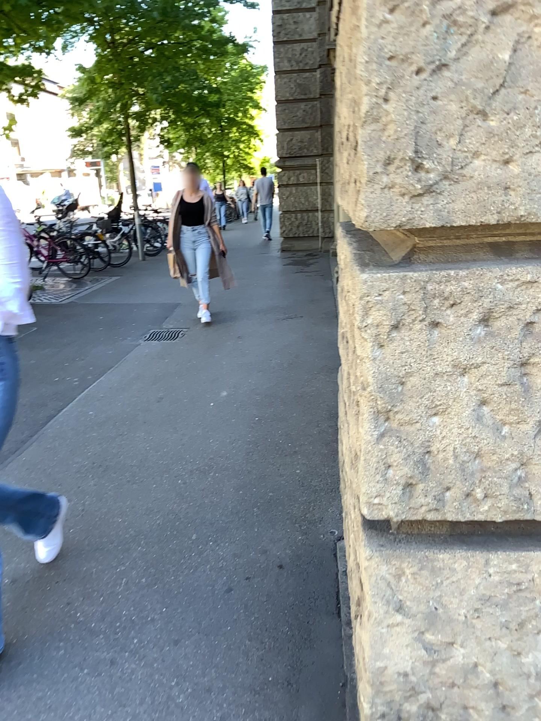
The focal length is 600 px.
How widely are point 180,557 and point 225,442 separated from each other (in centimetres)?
110

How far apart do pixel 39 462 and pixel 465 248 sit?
2834mm

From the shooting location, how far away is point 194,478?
9.78 ft

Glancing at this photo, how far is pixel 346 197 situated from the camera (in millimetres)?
1230

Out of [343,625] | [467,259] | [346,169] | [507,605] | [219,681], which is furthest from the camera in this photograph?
[343,625]

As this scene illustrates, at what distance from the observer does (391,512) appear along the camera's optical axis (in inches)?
41.7

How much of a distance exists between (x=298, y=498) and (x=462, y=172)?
2065 millimetres

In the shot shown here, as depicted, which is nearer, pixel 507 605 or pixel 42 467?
pixel 507 605

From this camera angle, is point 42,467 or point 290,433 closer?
point 42,467

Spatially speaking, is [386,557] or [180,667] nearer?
[386,557]

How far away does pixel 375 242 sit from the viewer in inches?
44.2

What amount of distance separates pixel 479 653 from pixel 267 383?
3.28 metres

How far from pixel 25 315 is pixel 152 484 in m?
1.48

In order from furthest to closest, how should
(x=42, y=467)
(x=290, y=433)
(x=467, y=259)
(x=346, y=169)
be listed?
(x=290, y=433) → (x=42, y=467) → (x=346, y=169) → (x=467, y=259)

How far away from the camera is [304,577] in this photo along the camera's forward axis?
221cm

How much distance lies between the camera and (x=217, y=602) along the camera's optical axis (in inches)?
82.3

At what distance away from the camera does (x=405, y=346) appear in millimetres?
975

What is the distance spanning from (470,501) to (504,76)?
670 mm

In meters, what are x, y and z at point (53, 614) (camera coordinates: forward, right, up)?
(2.06, -0.74, -0.87)

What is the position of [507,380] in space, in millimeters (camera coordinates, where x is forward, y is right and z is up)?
(978, 381, -35)

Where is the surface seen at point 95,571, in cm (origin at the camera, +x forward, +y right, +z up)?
(228, -66, -81)

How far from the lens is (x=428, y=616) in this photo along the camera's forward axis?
112 cm

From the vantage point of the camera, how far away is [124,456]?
328 cm
